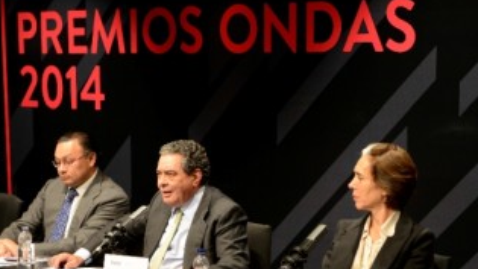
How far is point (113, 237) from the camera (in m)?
4.18
